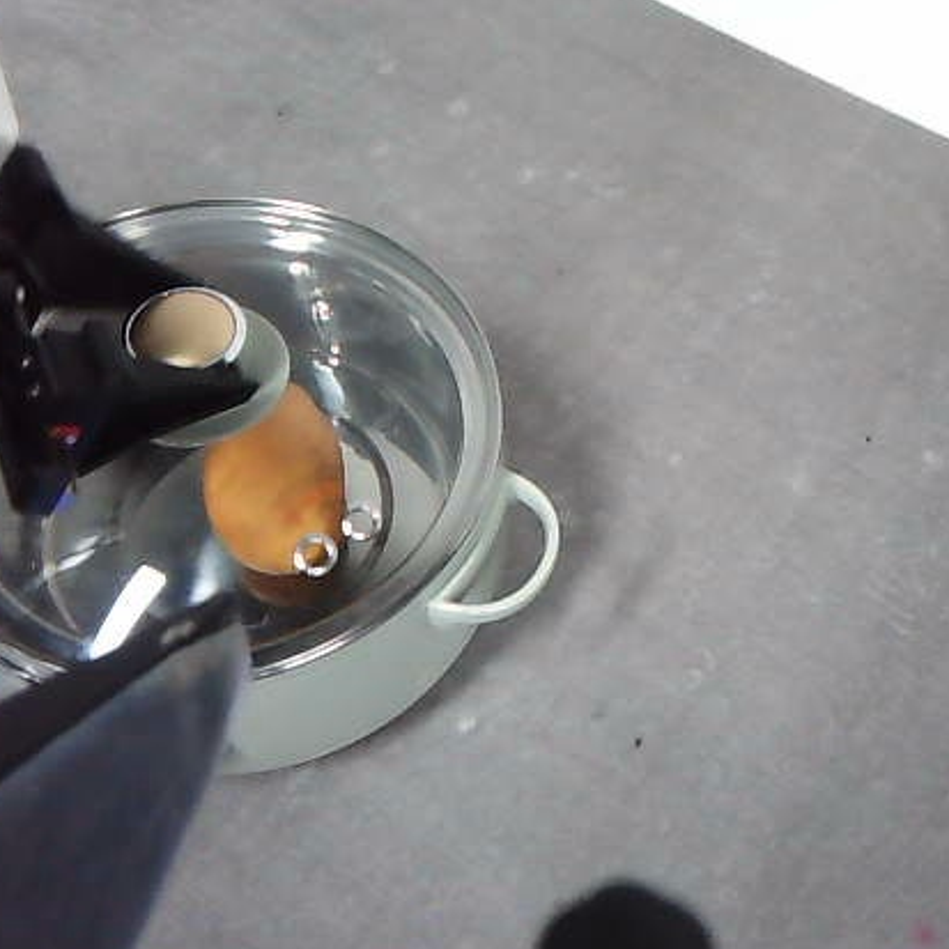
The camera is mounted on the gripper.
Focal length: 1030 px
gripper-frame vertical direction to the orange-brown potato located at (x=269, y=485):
down
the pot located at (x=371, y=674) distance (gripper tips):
0.32 m
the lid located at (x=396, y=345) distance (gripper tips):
0.39 m
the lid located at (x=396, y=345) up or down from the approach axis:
down
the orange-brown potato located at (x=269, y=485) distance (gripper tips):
0.35 m
